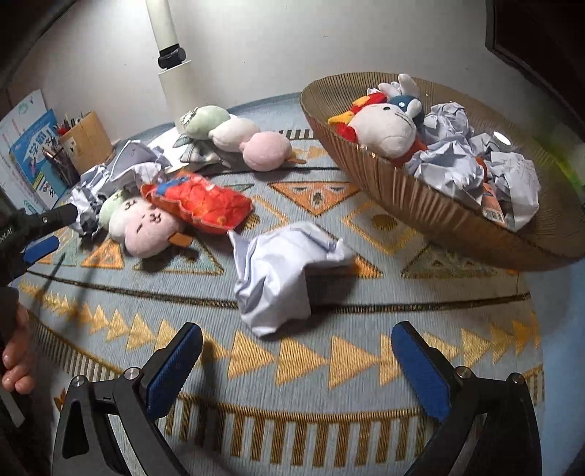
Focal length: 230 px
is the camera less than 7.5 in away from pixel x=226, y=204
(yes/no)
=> yes
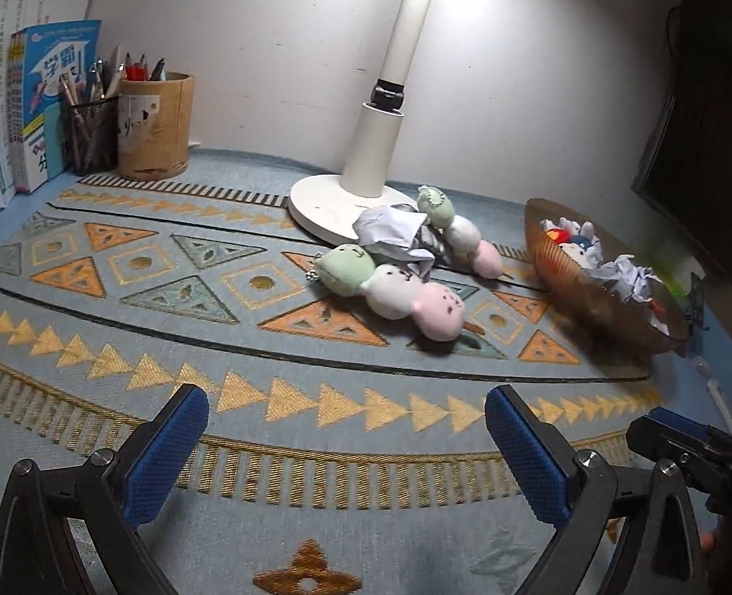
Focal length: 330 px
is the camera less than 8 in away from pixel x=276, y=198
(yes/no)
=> no
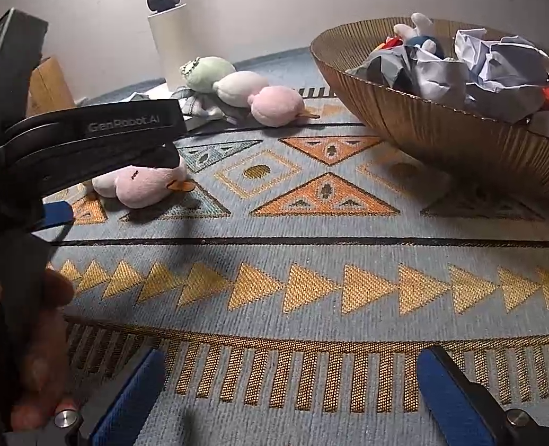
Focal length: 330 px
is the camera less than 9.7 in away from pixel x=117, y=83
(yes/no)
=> no
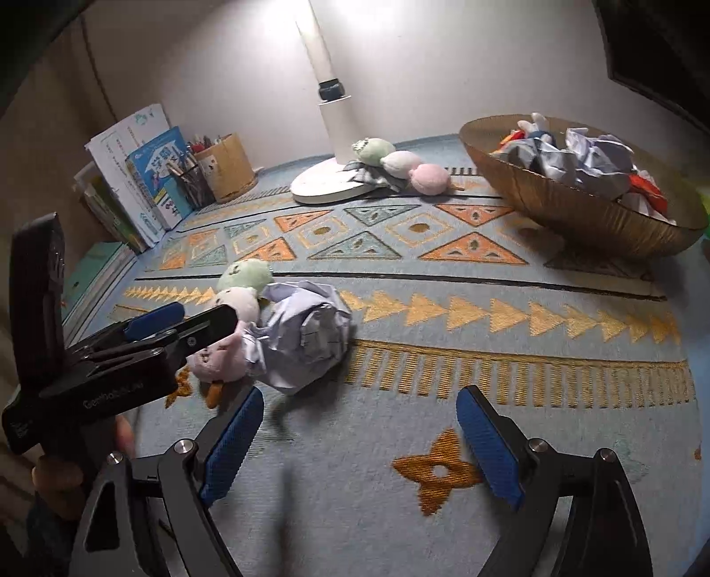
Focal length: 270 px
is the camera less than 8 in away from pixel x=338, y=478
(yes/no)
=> yes
